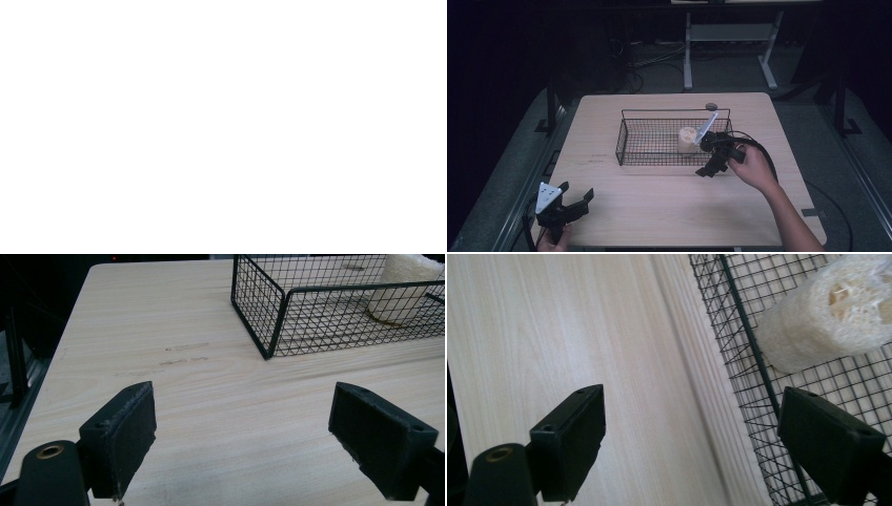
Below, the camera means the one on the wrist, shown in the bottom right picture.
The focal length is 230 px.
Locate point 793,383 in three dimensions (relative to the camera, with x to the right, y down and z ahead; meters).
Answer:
(0.116, 0.003, 0.210)

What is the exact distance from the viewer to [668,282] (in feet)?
0.73

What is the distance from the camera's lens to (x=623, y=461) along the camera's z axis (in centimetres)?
19.9

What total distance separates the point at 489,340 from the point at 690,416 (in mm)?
199

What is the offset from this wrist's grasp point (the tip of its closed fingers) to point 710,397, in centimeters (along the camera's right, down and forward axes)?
(3.0, 0.7, 9.5)

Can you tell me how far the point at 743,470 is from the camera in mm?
200

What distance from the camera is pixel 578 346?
0.695ft

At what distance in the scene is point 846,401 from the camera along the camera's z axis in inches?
8.24

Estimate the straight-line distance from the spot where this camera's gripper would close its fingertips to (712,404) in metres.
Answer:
0.10

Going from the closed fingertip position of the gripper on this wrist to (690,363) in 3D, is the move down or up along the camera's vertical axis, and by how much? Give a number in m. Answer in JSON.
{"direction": "up", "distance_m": 0.024}

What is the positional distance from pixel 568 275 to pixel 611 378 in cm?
11.1

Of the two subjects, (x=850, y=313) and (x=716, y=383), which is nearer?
(x=850, y=313)

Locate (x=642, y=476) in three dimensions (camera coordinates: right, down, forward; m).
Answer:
(-0.022, 0.083, 0.198)

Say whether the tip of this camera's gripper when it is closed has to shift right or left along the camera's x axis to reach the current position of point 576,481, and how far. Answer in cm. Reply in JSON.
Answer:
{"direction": "left", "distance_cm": 3.8}

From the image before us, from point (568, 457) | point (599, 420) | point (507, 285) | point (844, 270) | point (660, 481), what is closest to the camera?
point (568, 457)

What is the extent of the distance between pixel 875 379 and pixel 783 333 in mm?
124

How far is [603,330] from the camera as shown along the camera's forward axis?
215mm

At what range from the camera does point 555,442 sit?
6.2 centimetres

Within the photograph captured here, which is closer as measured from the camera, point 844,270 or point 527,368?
point 844,270

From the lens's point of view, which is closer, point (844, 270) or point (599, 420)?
point (599, 420)

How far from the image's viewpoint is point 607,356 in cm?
21.1

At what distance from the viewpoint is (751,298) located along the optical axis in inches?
8.72

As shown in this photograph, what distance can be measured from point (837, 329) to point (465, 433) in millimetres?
299

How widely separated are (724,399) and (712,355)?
4.2cm

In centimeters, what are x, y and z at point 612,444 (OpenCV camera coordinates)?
(-5.0, 5.6, 20.1)

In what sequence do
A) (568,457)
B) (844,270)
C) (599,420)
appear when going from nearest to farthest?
1. (568,457)
2. (599,420)
3. (844,270)

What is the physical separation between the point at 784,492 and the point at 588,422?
0.636 ft
